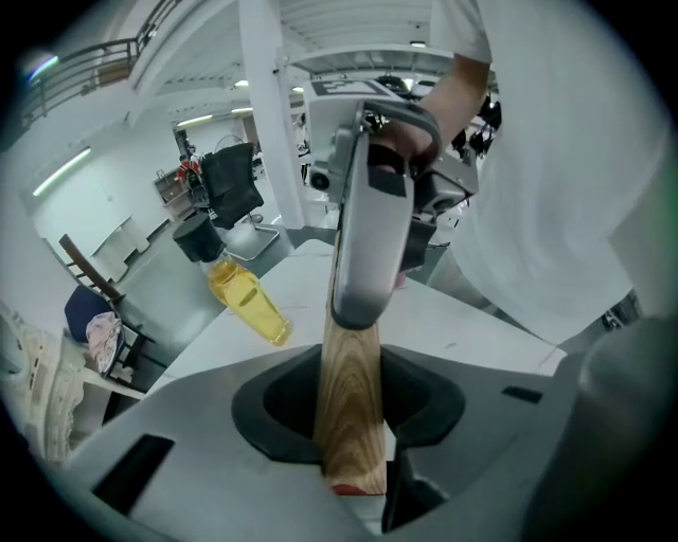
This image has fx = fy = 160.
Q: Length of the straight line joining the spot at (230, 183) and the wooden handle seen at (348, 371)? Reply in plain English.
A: The distance of the spot at (230, 183) from the wooden handle seen at (348, 371) is about 1.527 metres.
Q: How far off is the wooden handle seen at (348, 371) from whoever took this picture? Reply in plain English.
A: The wooden handle seen at (348, 371) has a depth from the camera of 0.076 metres.
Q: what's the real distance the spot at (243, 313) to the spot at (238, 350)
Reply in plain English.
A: A straight line from the spot at (243, 313) to the spot at (238, 350) would be 0.138 metres long.
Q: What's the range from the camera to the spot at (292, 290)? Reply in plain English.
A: The spot at (292, 290) appears at a camera distance of 0.303 metres.
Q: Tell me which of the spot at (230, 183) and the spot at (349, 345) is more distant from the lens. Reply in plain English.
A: Checking the spot at (230, 183) against the spot at (349, 345), the farther from the camera turns out to be the spot at (230, 183).
